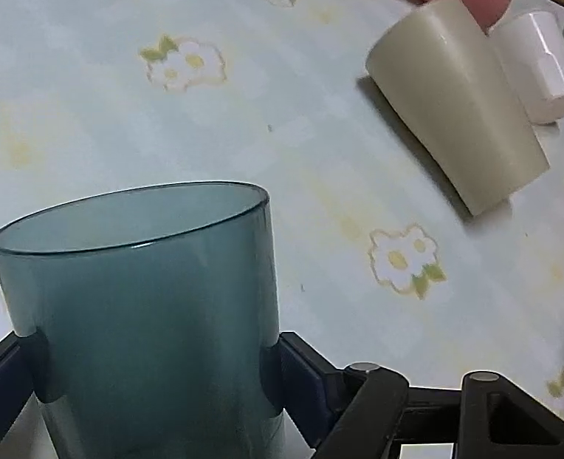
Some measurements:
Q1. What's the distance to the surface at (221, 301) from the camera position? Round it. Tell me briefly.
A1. The depth is 12 centimetres.

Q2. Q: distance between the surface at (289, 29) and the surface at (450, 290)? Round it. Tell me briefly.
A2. About 17 centimetres apart.

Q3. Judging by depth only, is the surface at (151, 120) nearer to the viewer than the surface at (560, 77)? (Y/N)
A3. Y

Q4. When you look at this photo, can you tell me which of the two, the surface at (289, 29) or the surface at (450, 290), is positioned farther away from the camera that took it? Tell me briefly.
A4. The surface at (289, 29), it's more distant.

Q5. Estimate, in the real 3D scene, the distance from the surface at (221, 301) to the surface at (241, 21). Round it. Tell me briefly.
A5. Around 23 centimetres.

